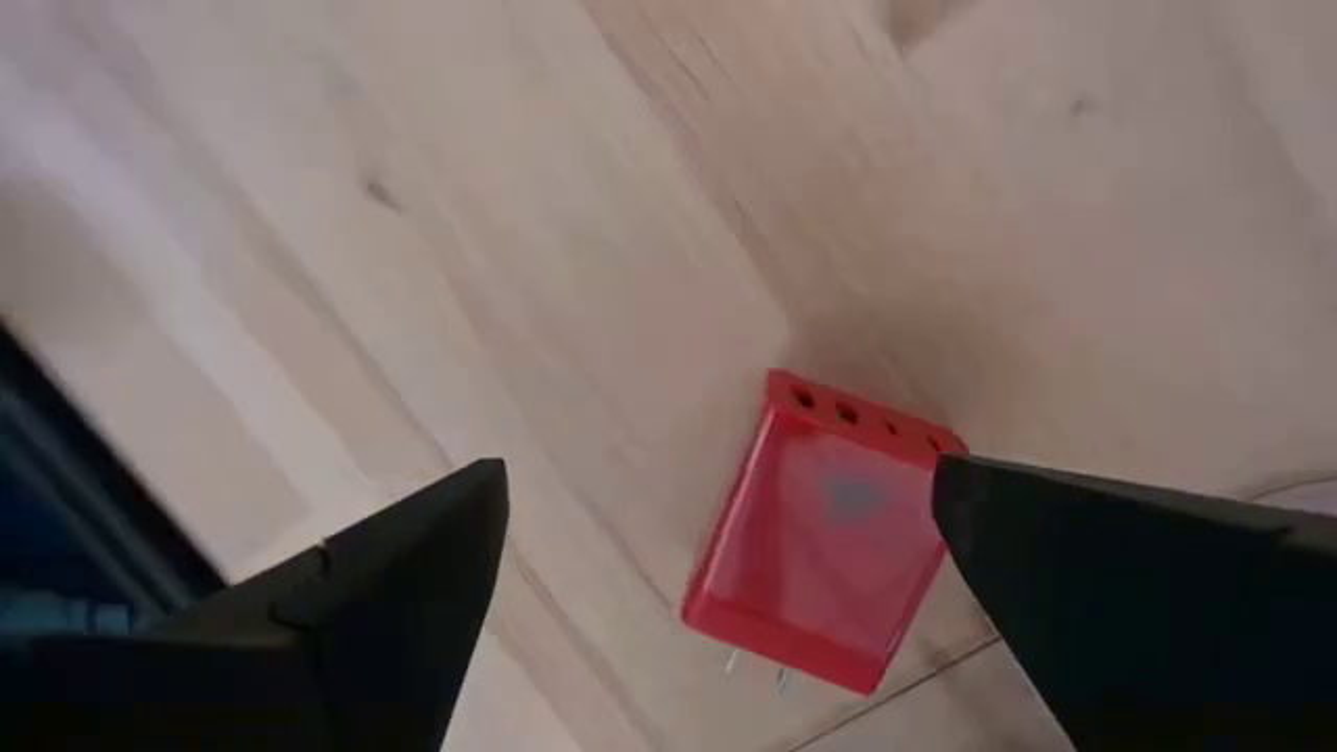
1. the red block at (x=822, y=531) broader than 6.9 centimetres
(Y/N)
N.
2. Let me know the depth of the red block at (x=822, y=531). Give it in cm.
14 centimetres.
